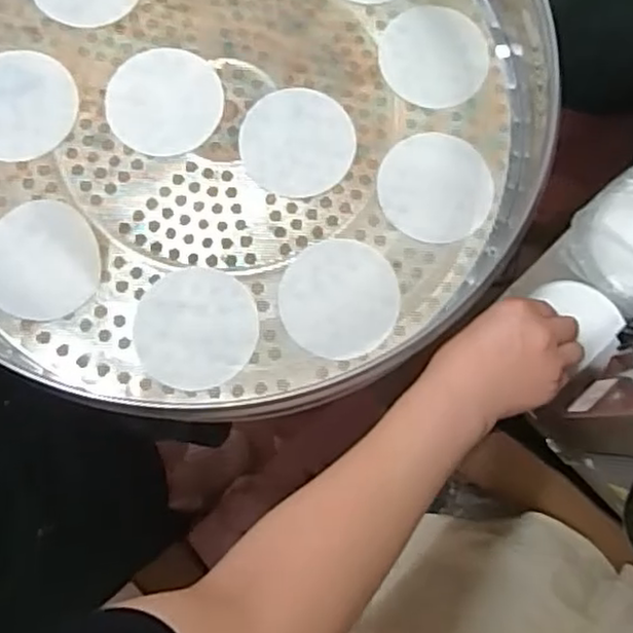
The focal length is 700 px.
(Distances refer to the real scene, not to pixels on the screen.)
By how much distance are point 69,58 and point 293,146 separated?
0.669 ft

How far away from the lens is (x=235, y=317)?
1.830 ft

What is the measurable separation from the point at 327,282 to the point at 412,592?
374 millimetres

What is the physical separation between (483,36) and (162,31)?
0.280m

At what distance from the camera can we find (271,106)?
585mm

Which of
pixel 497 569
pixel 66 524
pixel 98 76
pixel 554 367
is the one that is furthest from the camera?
pixel 497 569

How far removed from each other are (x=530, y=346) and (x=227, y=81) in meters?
0.335

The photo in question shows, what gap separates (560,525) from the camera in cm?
69.5

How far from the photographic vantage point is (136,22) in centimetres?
59.5

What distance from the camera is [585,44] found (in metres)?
0.701

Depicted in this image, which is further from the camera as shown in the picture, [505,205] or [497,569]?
[497,569]

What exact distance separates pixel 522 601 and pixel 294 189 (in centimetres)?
44.3

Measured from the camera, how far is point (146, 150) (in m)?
0.578

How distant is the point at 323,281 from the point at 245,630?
11.18 inches

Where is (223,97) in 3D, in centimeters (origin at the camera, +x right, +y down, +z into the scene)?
(-7.8, -18.8, 58.7)

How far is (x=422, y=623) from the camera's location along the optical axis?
0.704 metres

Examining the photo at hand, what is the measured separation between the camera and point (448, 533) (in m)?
0.729

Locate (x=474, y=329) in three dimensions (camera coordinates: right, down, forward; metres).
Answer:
(0.110, 0.008, 0.479)

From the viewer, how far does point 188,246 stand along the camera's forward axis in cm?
56.9

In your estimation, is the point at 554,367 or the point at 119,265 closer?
the point at 554,367

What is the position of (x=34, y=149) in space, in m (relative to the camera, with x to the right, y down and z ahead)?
(-0.228, -0.137, 0.573)

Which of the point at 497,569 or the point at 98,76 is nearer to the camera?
the point at 98,76

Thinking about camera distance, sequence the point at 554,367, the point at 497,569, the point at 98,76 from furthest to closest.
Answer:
the point at 497,569, the point at 98,76, the point at 554,367
